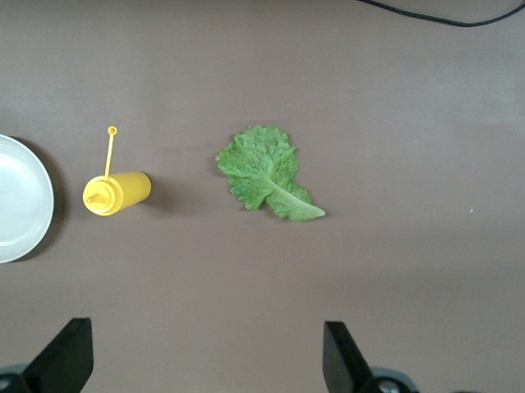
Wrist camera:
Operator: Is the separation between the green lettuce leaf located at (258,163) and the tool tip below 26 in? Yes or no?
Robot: Yes.
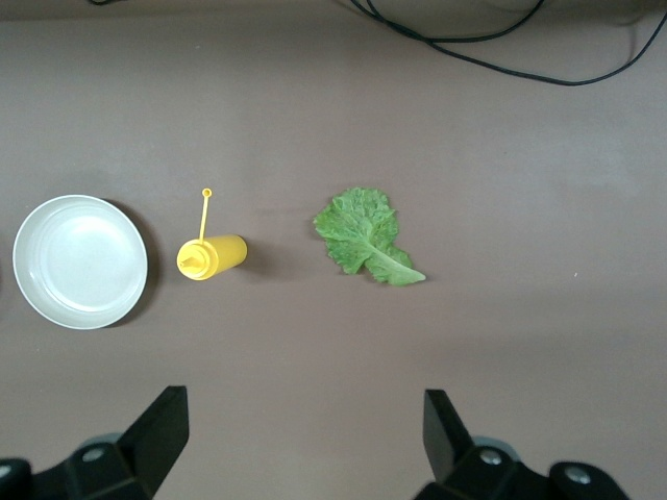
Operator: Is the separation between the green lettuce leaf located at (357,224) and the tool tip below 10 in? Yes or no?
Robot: No.
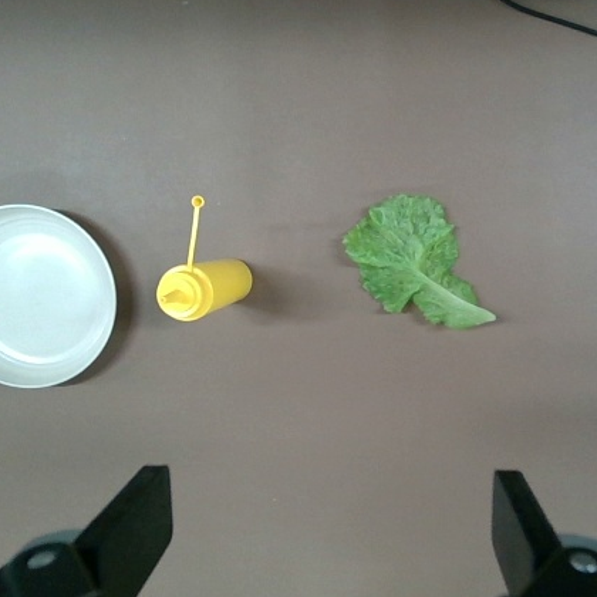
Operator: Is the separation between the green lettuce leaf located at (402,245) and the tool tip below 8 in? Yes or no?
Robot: No.
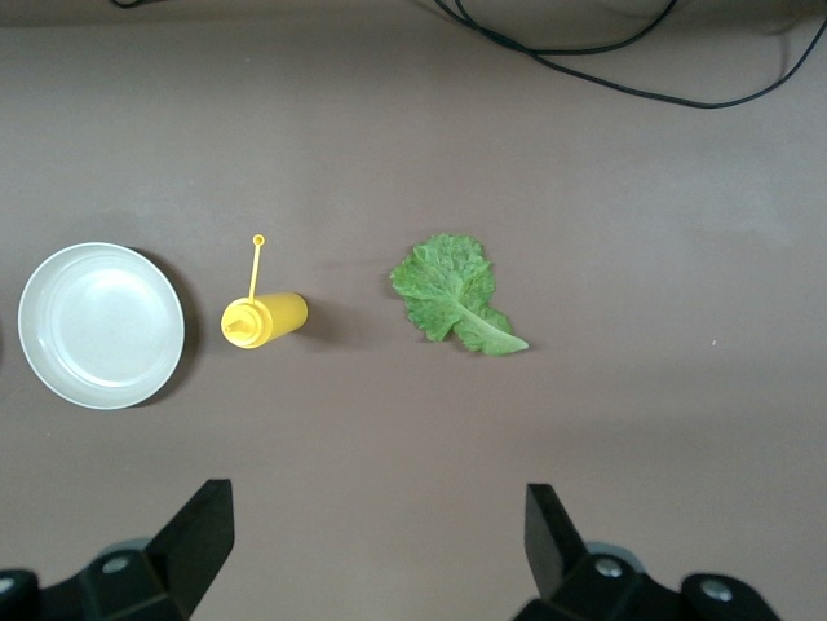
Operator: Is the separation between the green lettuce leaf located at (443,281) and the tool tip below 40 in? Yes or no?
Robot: Yes.
